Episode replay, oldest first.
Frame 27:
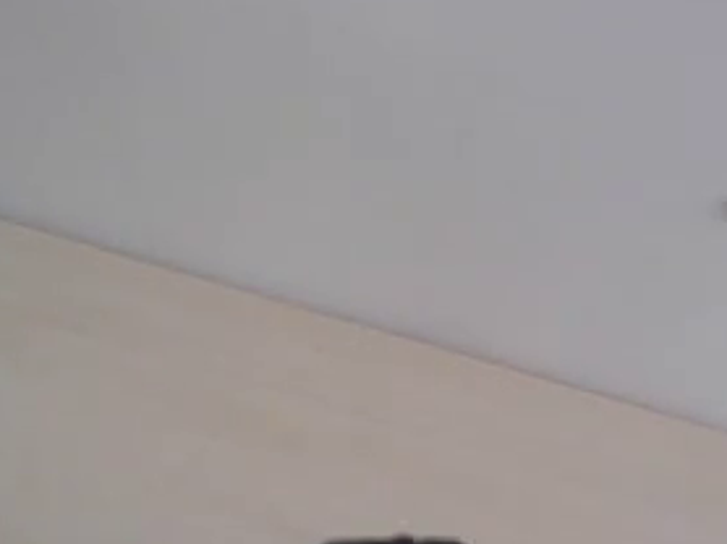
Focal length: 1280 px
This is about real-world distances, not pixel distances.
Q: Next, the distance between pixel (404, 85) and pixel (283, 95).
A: 62 mm
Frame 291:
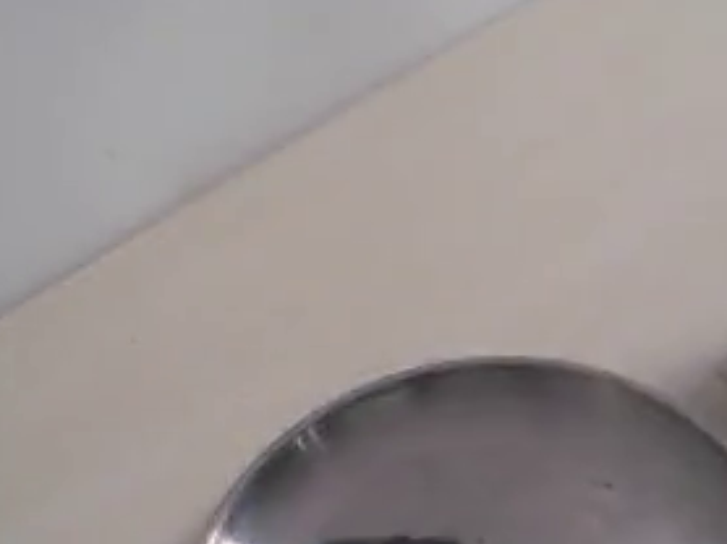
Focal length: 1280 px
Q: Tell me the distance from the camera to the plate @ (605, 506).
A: 443 mm
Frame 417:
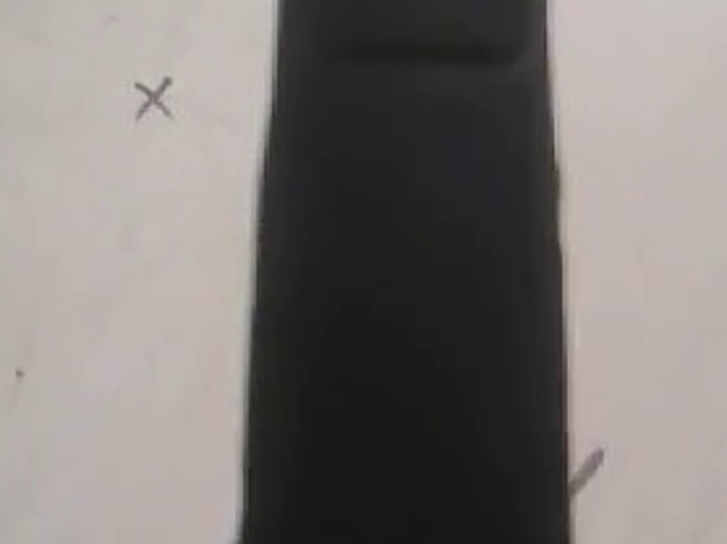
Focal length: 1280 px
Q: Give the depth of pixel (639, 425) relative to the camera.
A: 226 mm
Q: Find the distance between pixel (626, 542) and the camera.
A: 219 mm
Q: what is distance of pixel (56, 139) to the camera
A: 240 mm
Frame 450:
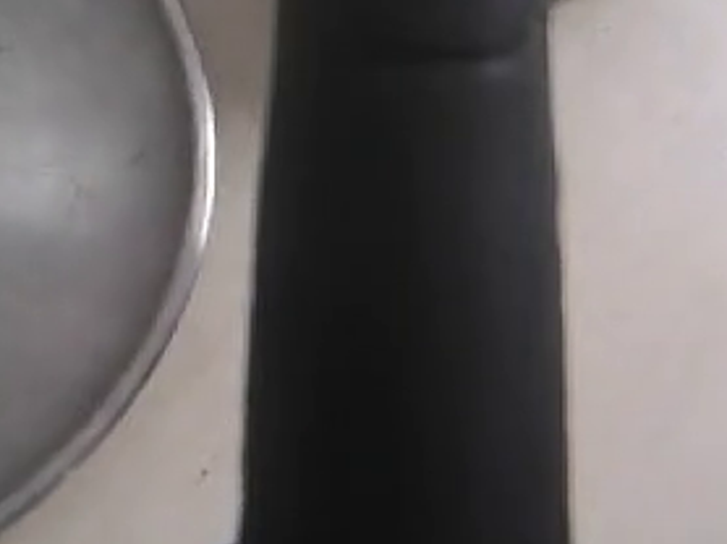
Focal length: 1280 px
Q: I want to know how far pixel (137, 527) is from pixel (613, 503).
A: 104 mm
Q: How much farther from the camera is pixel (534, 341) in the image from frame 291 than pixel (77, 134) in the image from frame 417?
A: 273 mm
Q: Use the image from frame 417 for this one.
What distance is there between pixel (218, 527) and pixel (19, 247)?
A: 62 mm
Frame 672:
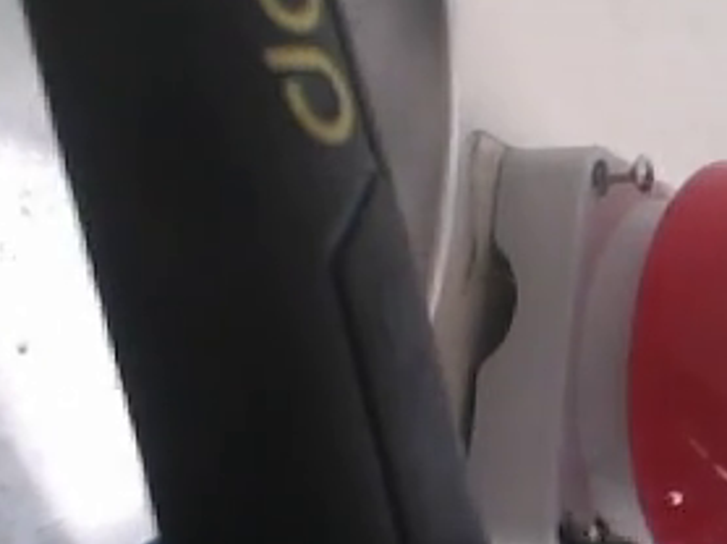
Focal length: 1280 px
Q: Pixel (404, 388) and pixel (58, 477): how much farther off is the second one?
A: 75 mm
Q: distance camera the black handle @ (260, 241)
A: 91 mm
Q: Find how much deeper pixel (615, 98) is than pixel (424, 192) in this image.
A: 93 mm
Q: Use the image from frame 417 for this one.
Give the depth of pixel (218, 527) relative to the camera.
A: 219 mm
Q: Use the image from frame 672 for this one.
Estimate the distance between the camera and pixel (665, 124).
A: 333 mm
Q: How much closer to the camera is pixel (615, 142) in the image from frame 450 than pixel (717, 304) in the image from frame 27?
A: 359 mm
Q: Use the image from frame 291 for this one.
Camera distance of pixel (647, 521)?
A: 434 mm
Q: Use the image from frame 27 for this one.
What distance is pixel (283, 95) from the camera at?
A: 658 mm
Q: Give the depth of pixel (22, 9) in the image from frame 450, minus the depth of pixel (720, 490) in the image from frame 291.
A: -138 mm
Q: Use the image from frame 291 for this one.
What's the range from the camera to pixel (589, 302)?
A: 524 mm
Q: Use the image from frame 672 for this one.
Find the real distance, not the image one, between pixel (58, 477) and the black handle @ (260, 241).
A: 90 mm
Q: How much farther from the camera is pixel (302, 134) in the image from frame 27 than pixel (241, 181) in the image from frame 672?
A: 575 mm
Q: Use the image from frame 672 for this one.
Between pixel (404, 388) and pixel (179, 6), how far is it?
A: 32 mm
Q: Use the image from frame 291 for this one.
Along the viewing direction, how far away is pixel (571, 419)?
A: 468 mm
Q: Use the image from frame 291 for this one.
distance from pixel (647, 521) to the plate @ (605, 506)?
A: 16 mm
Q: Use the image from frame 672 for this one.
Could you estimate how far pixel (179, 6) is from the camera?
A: 90 mm
